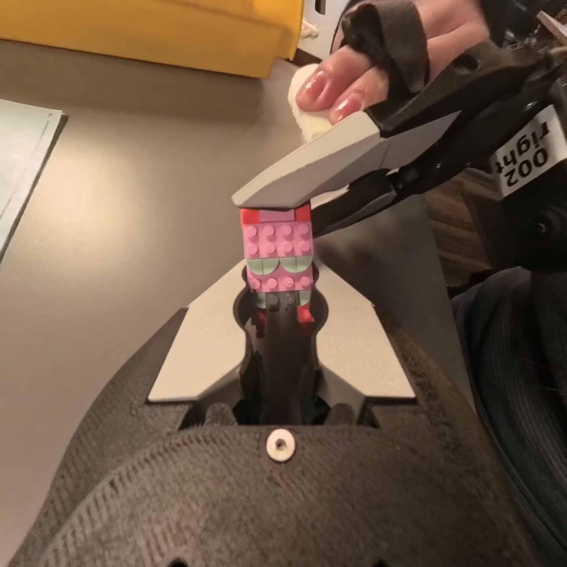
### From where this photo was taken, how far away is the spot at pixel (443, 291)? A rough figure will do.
24 cm

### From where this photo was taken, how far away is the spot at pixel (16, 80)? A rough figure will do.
18 cm

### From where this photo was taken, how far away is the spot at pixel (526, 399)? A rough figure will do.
20 cm

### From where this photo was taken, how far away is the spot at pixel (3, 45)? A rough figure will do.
19 cm

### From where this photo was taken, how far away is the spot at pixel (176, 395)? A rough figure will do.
6 cm

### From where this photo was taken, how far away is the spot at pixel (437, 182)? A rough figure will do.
16 cm

